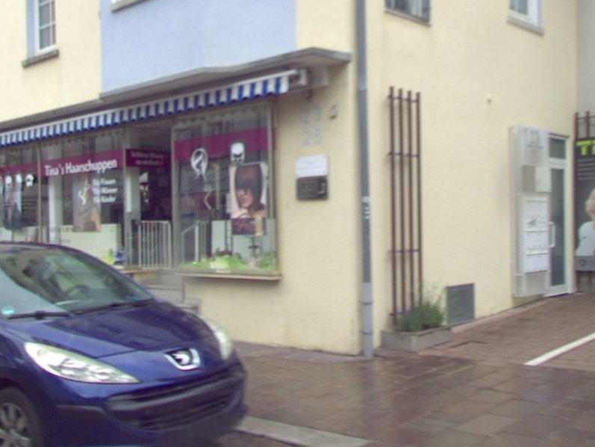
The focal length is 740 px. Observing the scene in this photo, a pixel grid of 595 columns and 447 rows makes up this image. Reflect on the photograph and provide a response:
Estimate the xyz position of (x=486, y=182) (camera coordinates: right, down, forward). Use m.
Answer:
(2.60, -0.55, 10.49)

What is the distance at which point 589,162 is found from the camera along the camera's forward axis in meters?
12.5

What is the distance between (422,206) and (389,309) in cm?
132

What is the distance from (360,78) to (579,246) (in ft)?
20.3

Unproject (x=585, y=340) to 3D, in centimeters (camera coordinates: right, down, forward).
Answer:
(324, 128, 859)

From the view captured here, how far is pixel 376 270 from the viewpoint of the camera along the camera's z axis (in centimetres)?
848

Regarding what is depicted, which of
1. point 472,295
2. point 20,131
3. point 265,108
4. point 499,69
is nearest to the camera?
point 265,108

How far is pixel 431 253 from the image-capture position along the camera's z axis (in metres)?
9.45

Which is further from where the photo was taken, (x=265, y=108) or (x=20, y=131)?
(x=20, y=131)

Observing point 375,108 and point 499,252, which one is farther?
point 499,252

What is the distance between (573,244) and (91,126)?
8016mm

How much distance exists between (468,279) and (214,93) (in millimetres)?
4121

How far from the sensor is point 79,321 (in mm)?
4672

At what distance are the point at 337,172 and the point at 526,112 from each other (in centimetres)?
442

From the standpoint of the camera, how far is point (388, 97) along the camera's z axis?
873 cm

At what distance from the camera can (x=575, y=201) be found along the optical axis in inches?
499

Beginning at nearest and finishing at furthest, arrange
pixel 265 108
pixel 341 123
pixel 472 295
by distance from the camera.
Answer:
pixel 341 123, pixel 265 108, pixel 472 295

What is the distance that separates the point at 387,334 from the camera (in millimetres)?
8503

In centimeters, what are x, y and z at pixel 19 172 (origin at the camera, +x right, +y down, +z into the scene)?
(-488, -87, 1281)

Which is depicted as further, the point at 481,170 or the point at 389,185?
the point at 481,170

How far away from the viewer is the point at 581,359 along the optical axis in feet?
25.1

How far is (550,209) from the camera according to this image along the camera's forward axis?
11606 millimetres

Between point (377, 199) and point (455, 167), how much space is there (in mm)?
1797
